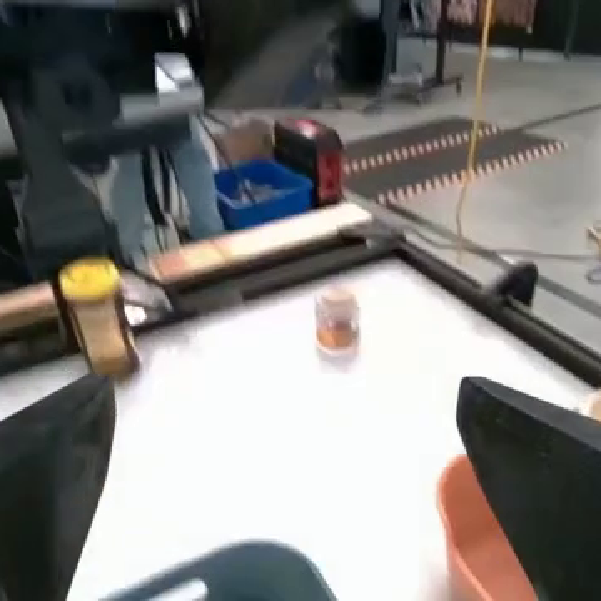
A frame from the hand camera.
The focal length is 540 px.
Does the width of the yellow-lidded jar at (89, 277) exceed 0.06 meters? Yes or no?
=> no
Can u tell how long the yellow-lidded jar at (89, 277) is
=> 0.114 meters
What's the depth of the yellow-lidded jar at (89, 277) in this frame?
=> 0.483 meters
